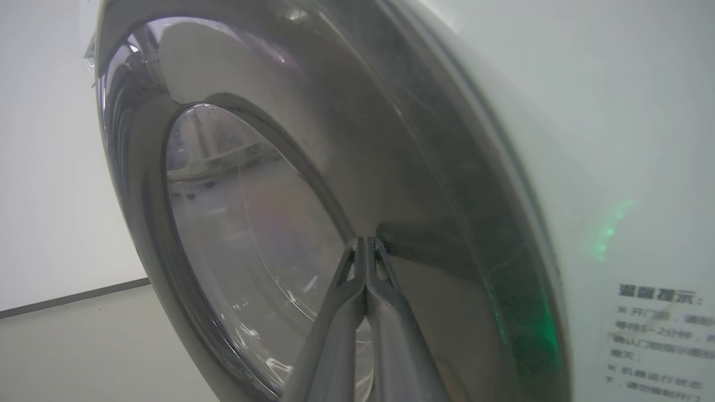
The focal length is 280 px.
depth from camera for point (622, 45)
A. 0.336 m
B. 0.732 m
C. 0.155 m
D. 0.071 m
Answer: D
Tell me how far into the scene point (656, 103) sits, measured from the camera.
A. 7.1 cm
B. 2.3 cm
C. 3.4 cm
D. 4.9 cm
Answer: A
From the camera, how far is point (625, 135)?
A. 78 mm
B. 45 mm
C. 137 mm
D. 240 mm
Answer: A
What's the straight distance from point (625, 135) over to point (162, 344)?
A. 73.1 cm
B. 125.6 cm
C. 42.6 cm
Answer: B
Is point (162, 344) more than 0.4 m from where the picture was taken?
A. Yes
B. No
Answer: A
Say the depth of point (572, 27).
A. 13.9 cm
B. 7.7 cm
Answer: B
